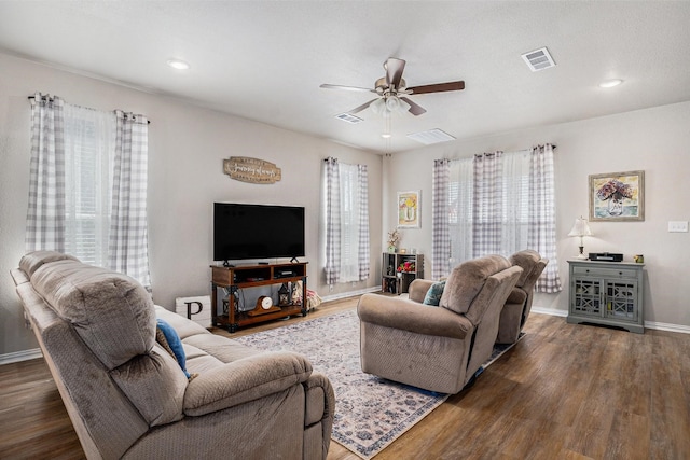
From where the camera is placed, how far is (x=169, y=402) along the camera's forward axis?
3.94 ft

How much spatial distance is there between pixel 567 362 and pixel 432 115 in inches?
126

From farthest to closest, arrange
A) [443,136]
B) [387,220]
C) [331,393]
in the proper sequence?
[387,220] → [443,136] → [331,393]

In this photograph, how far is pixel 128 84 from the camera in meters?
3.73

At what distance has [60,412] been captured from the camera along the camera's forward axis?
233cm

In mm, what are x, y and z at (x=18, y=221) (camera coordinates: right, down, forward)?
(-2884, -76, 3178)

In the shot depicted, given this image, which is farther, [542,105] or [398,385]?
[542,105]

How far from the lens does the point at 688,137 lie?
4.24 meters

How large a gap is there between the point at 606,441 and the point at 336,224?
4435 millimetres

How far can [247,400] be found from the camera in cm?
137

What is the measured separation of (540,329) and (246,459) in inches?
161

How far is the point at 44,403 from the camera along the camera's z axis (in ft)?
7.99

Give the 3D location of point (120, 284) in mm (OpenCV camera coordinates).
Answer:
(-693, 169, 1107)

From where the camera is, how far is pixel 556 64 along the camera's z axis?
10.6 ft

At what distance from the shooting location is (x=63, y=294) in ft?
3.60

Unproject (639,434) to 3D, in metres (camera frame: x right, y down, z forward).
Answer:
(1.73, 1.20, 2.11)

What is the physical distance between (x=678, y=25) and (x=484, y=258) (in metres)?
2.22

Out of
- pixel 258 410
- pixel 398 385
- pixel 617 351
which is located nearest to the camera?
pixel 258 410

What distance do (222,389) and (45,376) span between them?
2.54 m

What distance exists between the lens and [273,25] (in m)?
2.66

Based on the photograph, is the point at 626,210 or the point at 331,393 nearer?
the point at 331,393

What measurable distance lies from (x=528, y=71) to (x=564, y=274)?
3036mm

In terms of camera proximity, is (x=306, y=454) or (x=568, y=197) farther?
(x=568, y=197)
